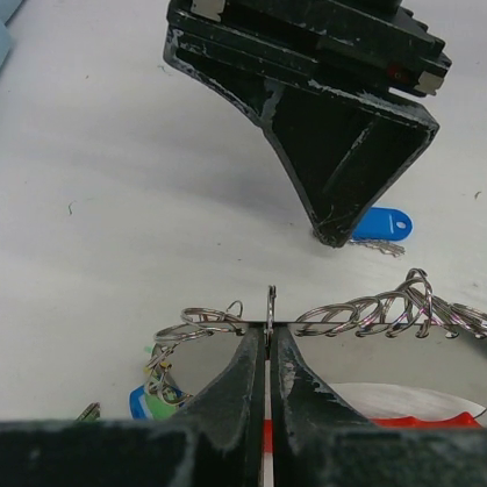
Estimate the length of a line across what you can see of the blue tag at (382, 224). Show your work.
Actual size: about 1.9 cm
Edge pixels: (382, 208), (382, 240)
Apparent size = 240 - 208 = 32 px
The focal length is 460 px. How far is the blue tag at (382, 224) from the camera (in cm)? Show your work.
Distance = focal length * actual size / apparent size = 460 * 1.9 / 32 = 27.3 cm
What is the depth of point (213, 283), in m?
0.248
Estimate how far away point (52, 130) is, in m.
0.310
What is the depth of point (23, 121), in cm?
31.6
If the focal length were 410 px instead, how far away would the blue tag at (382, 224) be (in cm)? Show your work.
Distance = focal length * actual size / apparent size = 410 * 1.9 / 32 = 24.3 cm
